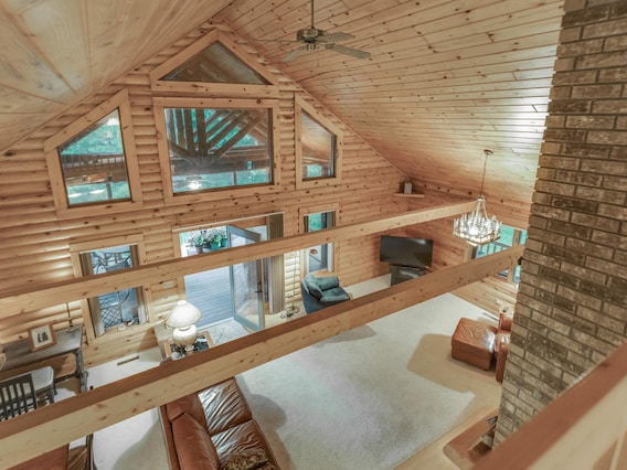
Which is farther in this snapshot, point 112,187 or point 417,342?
point 417,342

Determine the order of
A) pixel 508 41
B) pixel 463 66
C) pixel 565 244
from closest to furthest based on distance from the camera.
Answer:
pixel 565 244
pixel 508 41
pixel 463 66

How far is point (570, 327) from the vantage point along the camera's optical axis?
8.37ft

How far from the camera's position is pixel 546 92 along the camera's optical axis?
3.62m

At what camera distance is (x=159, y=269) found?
3.41m

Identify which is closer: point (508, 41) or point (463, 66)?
point (508, 41)

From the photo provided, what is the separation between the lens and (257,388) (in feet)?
17.6

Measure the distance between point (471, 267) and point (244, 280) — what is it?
4.51 m

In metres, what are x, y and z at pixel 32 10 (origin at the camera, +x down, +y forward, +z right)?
(-0.58, 0.95, -0.72)

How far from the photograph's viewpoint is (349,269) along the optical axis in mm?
8425

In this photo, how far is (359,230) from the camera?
4.71 metres

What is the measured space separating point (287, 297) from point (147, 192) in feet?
11.3

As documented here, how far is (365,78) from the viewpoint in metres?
5.08

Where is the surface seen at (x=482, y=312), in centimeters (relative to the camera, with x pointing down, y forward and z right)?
(152, 749, 329)

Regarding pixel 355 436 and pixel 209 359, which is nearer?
pixel 209 359

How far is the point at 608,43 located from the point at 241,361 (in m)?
2.73

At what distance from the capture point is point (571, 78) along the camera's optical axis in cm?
233

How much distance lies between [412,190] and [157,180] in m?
5.38

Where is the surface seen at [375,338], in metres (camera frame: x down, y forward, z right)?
(1.79, 6.58, 1.07)

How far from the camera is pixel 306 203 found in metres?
7.21

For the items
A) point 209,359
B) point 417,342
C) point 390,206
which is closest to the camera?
point 209,359

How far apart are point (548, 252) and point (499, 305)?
517cm

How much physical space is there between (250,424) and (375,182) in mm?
5532
